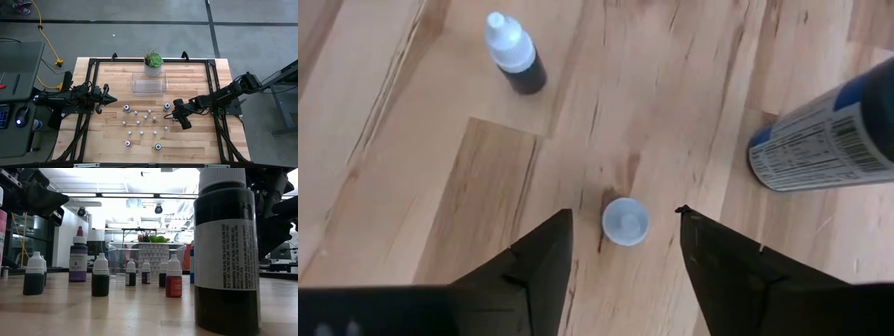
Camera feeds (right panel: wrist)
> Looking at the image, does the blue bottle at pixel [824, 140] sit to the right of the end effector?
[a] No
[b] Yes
b
